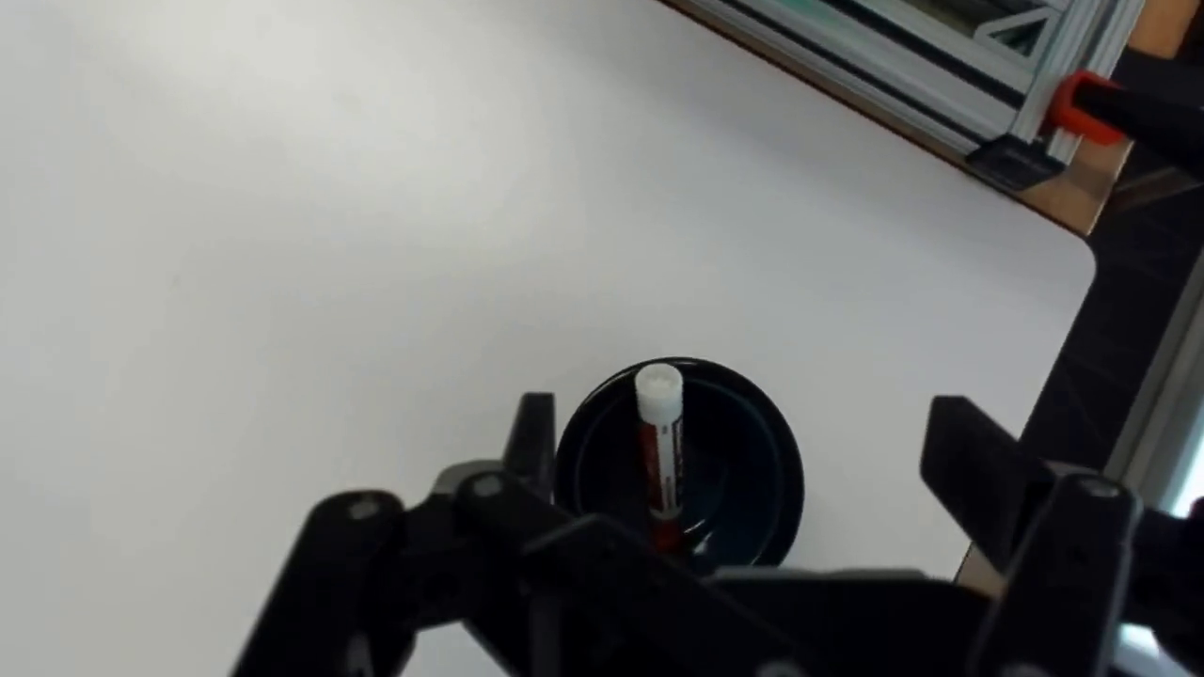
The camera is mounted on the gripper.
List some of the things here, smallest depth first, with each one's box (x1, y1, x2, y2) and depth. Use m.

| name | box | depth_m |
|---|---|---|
| red and white tube | [635, 363, 684, 552] | 0.266 |
| black bowl | [554, 357, 804, 572] | 0.322 |
| orange and black clamp | [1047, 71, 1204, 181] | 0.350 |
| aluminum profile frame | [681, 0, 1143, 166] | 0.364 |

